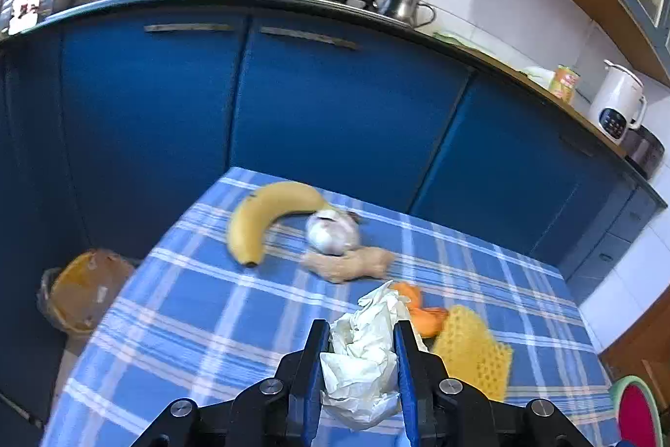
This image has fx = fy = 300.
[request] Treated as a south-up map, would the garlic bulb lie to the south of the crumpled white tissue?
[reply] yes
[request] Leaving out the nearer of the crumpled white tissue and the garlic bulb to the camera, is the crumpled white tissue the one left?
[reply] no
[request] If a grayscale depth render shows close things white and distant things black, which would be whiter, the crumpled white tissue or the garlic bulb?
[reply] the crumpled white tissue
